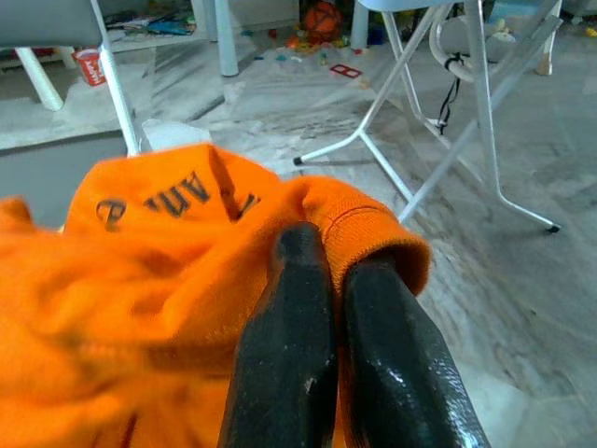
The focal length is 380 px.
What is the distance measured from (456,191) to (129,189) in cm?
115.4

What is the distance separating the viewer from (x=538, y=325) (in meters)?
0.886

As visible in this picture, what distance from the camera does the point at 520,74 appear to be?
2.439 feet

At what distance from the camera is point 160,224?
0.145m

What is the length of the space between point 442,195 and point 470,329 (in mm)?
437

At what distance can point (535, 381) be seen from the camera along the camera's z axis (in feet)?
2.654

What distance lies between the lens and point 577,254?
1012 millimetres

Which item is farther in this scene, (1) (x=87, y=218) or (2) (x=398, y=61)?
(2) (x=398, y=61)

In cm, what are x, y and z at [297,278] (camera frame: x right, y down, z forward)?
(-0.1, 1.0, 6.9)

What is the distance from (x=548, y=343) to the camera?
2.825 feet

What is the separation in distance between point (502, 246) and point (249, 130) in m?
0.939

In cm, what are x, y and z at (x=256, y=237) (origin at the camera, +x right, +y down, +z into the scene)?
(-1.3, 0.3, 10.2)

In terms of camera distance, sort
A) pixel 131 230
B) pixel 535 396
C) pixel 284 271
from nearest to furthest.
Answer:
pixel 284 271 → pixel 131 230 → pixel 535 396

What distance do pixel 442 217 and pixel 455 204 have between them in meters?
0.072

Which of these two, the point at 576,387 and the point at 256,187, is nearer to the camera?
the point at 256,187

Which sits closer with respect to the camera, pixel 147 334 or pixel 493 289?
pixel 147 334

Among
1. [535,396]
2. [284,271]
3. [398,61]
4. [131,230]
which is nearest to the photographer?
[284,271]

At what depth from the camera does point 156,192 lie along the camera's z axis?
0.162 metres

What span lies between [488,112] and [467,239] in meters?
0.407

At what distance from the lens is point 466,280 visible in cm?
96.4

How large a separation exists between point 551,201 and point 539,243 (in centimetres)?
19.4

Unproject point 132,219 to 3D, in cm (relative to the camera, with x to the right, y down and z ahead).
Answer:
(-6.8, -0.2, 14.9)

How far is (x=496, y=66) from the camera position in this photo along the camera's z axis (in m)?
0.783
